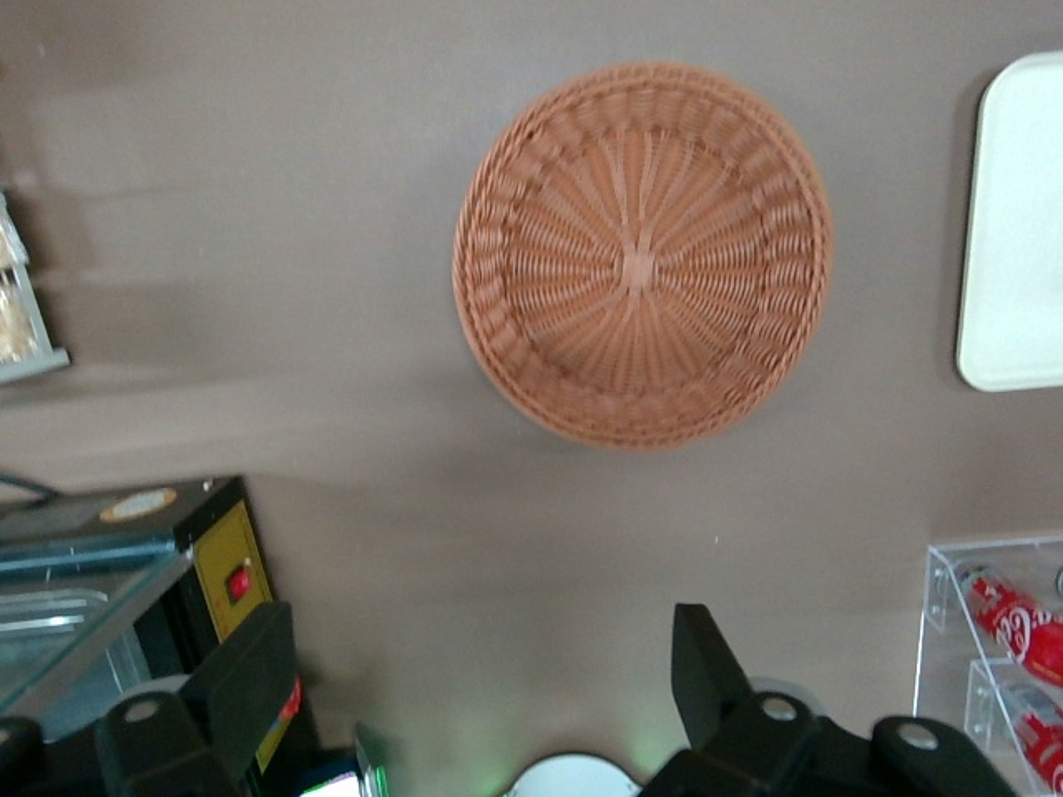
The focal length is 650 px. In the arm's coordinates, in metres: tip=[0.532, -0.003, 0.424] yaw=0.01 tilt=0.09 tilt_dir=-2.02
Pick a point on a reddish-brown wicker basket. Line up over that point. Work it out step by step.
Reddish-brown wicker basket: at (643, 244)
Where the gripper would land: (537, 352)
Gap right in the image ~ 0.089 m
Gap up in the image ~ 0.090 m
Image right, in the arm's axes = (cos(yaw), sin(yaw)) = (cos(0.01), sin(0.01)) = (1.000, 0.010)
Image up, in the arm's axes = (-sin(yaw), cos(yaw)) = (-0.010, 1.000)
Move = gap right * image right + gap up * image up = 0.089 * (1.000, 0.010) + 0.090 * (-0.010, 1.000) = (0.088, 0.091) m
Target = tip + move = (0.532, -0.003) + (0.088, 0.091) = (0.620, 0.088) m
Distance to move = sqrt(0.088**2 + 0.091**2) = 0.127 m
Lined up before the move (within 0.02 m)? 0.127 >= 0.02, so no
